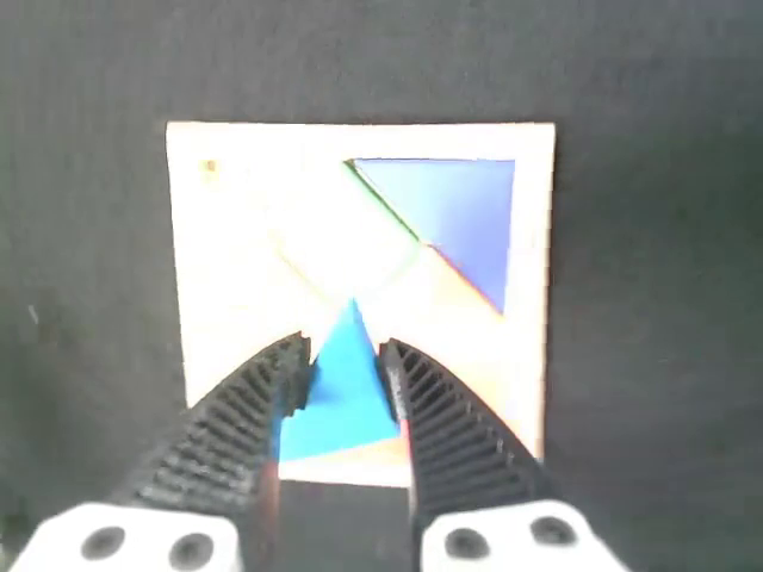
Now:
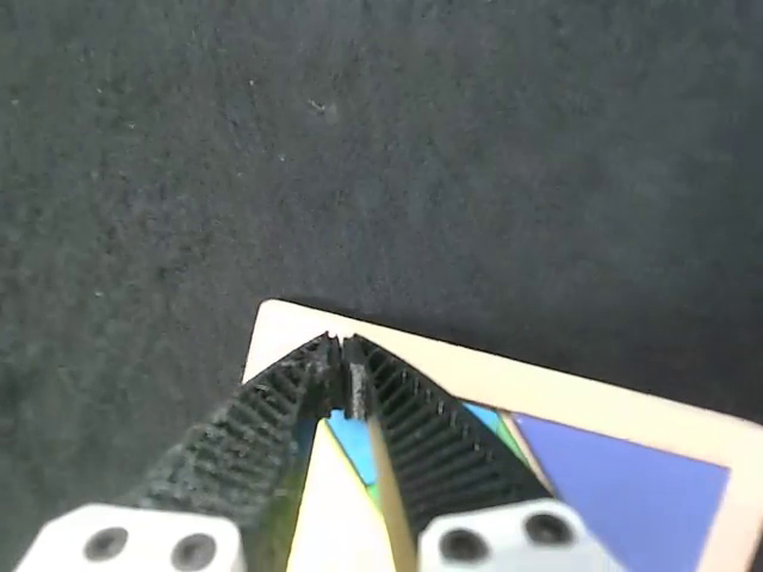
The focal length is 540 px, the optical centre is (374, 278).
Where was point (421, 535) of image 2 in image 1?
on the gripper
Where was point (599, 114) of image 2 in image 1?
out of view
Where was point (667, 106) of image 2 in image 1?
out of view
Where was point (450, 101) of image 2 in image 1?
out of view
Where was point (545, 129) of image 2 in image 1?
out of view
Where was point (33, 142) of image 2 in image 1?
out of view
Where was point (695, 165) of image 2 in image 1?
out of view
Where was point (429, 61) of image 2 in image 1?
out of view
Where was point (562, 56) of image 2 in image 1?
out of view
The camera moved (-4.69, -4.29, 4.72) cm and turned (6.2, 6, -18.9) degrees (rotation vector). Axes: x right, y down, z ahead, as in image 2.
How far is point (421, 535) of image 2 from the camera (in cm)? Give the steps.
Same point in image 1: it moves with the camera, so can't triangulate
Estimated depth ≈ 7.7 cm
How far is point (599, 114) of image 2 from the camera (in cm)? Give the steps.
Same point in image 1: out of view, so can't triangulate
Estimated depth ≈ 13.1 cm
